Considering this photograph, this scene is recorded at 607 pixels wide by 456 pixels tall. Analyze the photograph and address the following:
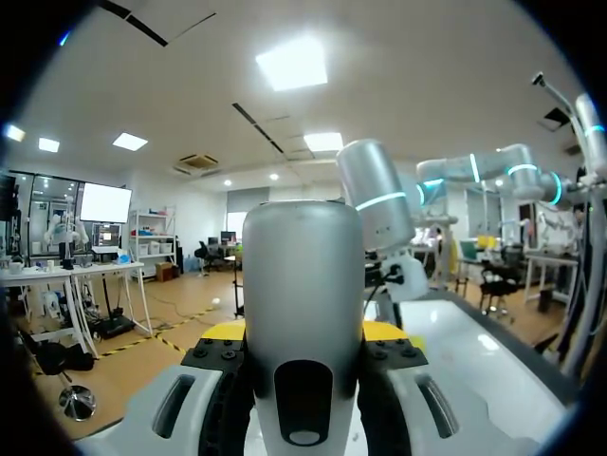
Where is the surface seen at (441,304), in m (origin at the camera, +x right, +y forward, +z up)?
(0.473, 0.570, -0.247)

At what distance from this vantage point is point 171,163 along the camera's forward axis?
11.453ft

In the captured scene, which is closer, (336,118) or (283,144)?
(336,118)

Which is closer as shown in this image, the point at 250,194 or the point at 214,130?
the point at 214,130

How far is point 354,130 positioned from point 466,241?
2.28m

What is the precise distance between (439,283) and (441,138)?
2.37m

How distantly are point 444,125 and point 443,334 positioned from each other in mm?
3106

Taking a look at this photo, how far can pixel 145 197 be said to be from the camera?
349.0cm

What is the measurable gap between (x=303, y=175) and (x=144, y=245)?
4.07 meters

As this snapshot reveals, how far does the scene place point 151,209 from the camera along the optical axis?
3.62 metres

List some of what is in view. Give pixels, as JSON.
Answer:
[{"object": "probe", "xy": [303, 285]}]

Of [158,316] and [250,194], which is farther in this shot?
[250,194]

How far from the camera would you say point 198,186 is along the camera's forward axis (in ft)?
16.36

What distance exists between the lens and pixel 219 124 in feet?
7.93

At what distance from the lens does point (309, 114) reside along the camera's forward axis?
237.4cm

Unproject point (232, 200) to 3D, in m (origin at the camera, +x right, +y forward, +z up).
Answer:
(-2.227, 5.591, 1.003)

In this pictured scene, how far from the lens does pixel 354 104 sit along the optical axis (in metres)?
2.09

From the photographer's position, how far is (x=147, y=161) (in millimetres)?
3058
